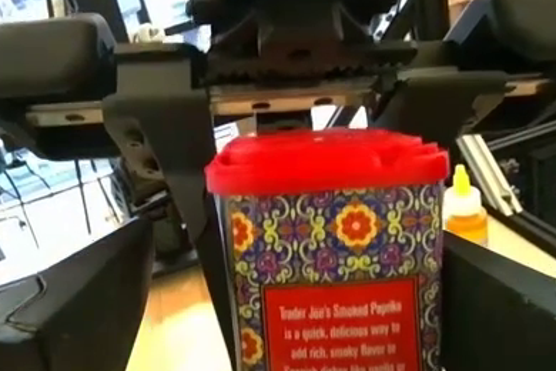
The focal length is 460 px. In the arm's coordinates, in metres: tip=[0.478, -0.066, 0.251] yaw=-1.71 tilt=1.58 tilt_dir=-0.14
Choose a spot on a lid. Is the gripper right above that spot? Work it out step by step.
Lid: at (328, 159)
Where the gripper would land: (277, 240)
Gap right in the image ≈ 0.014 m
Gap up in the image ≈ -0.017 m (measured parallel to the ground, though from here the point appears above the landing spot)
Image right, in the arm's axes = (cos(yaw), sin(yaw)) = (cos(-1.71), sin(-1.71)) = (-0.139, -0.990)
Image up, in the arm's axes = (-sin(yaw), cos(yaw)) = (0.990, -0.139)
Move = gap right · image right + gap up · image up = 0.014 · (-0.139, -0.990) + (-0.017) · (0.990, -0.139) = (-0.019, -0.011) m
New position = tip + move = (0.478, -0.066) + (-0.019, -0.011) = (0.459, -0.077) m
Length of the move = √((-0.019)² + (-0.011)²) = 0.022 m
Lined up (within 0.02 m)? 0.022 ≥ 0.02, so no
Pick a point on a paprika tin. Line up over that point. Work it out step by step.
Paprika tin: at (331, 284)
Where the gripper would land: (277, 240)
Gap right in the image ≈ 0.008 m
Gap up in the image ≈ -0.024 m
Image right, in the arm's axes = (cos(yaw), sin(yaw)) = (cos(-1.71), sin(-1.71)) = (-0.139, -0.990)
Image up, in the arm's axes = (-sin(yaw), cos(yaw)) = (0.990, -0.139)
Move = gap right · image right + gap up · image up = 0.008 · (-0.139, -0.990) + (-0.024) · (0.990, -0.139) = (-0.025, -0.005) m
New position = tip + move = (0.478, -0.066) + (-0.025, -0.005) = (0.453, -0.071) m
Length of the move = √((-0.025)² + (-0.005)²) = 0.025 m
Lined up already (within 0.02 m)? 0.025 ≥ 0.02, so no
